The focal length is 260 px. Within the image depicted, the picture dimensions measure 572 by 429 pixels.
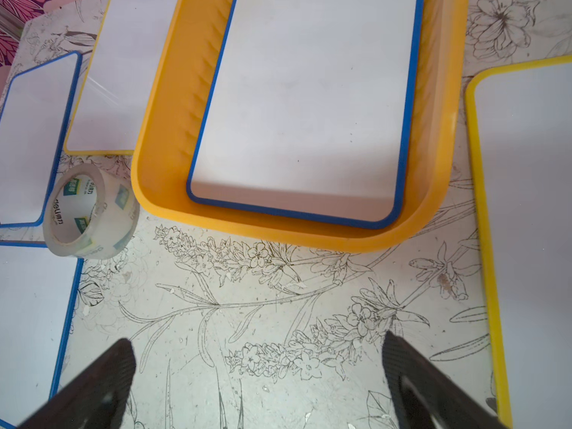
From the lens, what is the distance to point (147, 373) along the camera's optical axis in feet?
0.834

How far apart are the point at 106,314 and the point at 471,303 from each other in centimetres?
35.8

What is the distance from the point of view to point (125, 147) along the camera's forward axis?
0.335 meters

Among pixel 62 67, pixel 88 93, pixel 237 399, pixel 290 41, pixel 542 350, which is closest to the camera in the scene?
pixel 542 350

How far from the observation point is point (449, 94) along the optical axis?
0.538 feet

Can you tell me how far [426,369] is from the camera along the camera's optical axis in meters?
0.082

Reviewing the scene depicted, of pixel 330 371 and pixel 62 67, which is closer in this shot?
pixel 330 371

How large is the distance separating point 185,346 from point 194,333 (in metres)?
0.016

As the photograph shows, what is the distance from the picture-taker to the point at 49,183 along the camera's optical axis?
1.197 feet

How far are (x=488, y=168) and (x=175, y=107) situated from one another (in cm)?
28.7

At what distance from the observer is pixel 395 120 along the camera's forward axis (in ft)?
0.762

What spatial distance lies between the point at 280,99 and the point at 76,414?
269 millimetres

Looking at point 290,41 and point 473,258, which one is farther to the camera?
point 290,41

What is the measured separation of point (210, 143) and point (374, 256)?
202 mm

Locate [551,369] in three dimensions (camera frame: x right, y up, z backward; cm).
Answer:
(16.4, -9.0, -18.3)

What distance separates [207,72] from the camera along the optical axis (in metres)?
0.295

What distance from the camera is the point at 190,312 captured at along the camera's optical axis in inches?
10.10

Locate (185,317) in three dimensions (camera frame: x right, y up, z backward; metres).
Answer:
(-0.105, -0.099, -0.257)

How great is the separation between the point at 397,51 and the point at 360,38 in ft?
0.127

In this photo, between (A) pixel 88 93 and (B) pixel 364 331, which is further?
(A) pixel 88 93

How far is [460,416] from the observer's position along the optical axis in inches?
2.68

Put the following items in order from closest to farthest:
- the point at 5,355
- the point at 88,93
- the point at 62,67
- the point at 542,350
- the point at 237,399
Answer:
the point at 542,350
the point at 237,399
the point at 5,355
the point at 88,93
the point at 62,67

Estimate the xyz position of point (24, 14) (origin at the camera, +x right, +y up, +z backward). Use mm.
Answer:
(-601, 428, -511)
